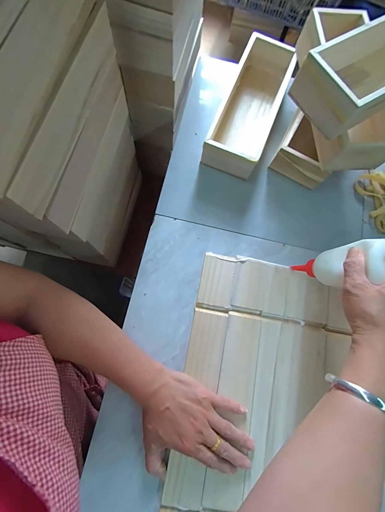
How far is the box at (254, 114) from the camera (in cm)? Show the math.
Edges: (278, 41), (222, 171)
Real span ≈ 28.6 cm
Apparent span = √((278 - 222)² + (171 - 41)²) = 142 px
Focal length ≈ 230 px
Distance from the camera = focal length · real span / apparent span = 230 · 28.6 / 142 = 46.3 cm
